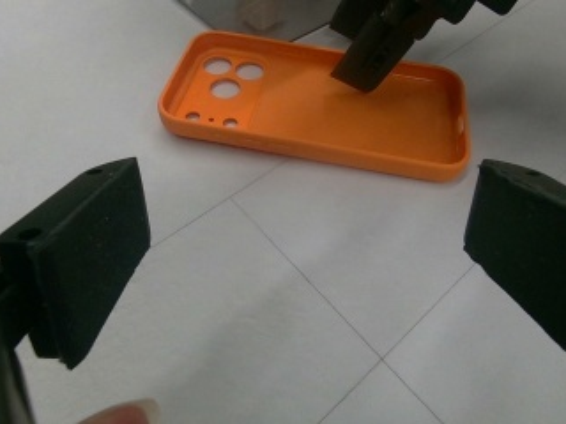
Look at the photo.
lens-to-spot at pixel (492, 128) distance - 20.6 centimeters
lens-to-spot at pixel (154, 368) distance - 13.5 centimeters
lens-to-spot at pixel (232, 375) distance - 13.5 centimeters
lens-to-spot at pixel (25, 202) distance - 17.2 centimeters
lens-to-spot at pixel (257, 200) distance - 17.6 centimeters
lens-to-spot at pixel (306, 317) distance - 14.7 centimeters
